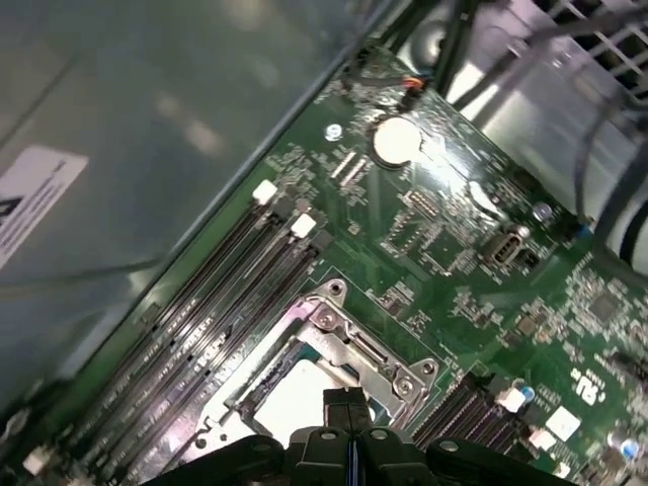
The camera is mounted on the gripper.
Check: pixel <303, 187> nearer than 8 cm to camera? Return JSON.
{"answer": false}

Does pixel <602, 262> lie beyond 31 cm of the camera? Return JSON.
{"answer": false}

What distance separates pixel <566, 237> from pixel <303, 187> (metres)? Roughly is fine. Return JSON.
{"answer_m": 0.12}

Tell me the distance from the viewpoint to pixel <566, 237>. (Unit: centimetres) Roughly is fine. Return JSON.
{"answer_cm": 18}

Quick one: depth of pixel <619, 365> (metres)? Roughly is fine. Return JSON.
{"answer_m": 0.18}

